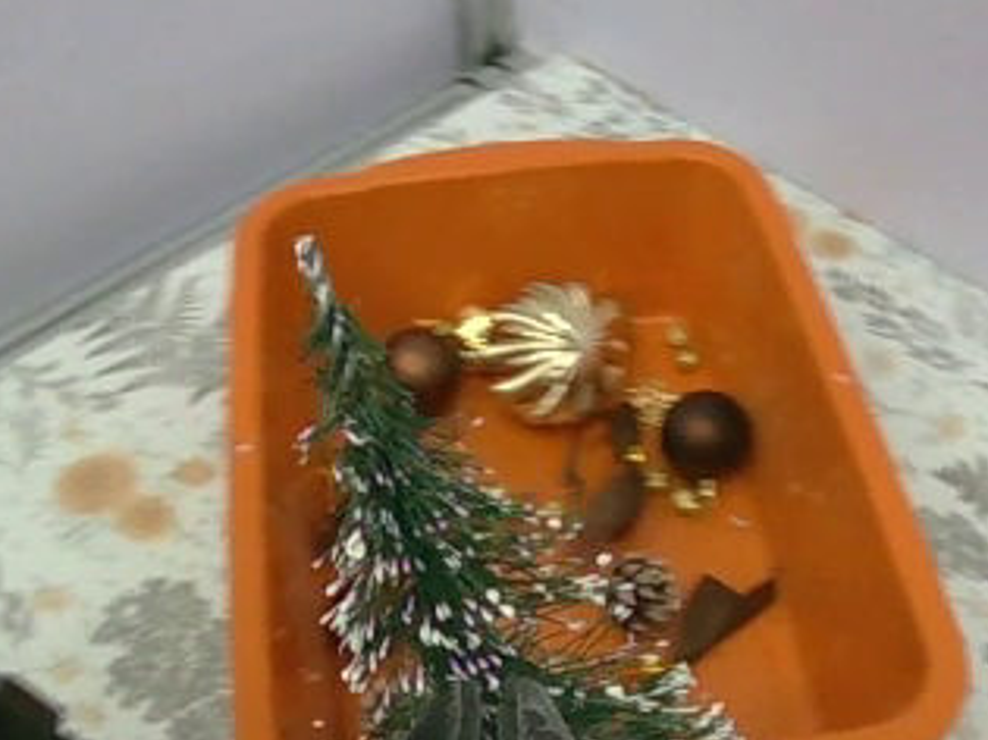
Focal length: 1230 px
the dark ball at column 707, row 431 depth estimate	62.4 cm.
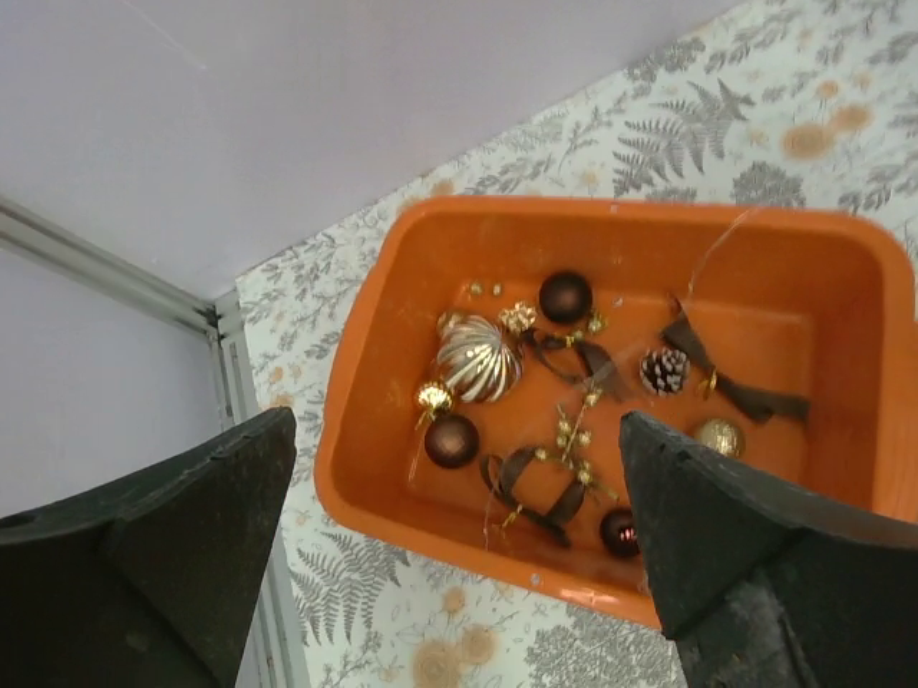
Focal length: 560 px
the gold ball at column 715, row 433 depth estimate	41.0 cm.
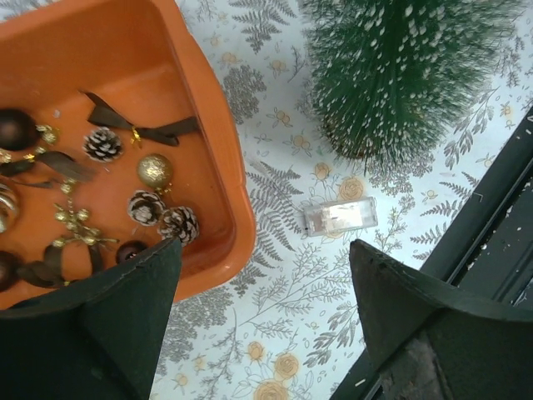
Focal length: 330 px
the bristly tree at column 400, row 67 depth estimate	19.2 cm.
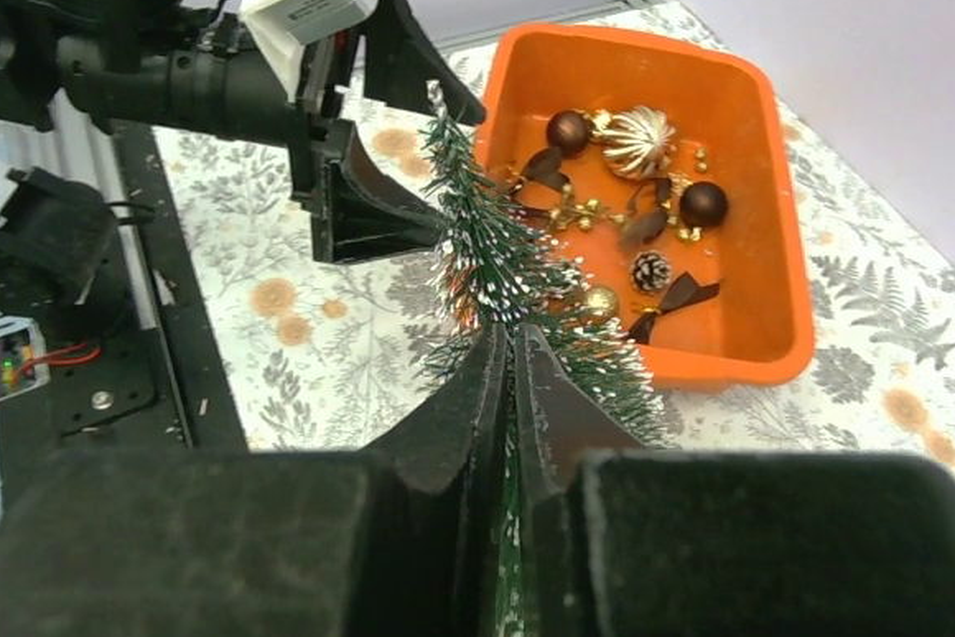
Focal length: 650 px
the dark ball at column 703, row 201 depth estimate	63.5 cm.
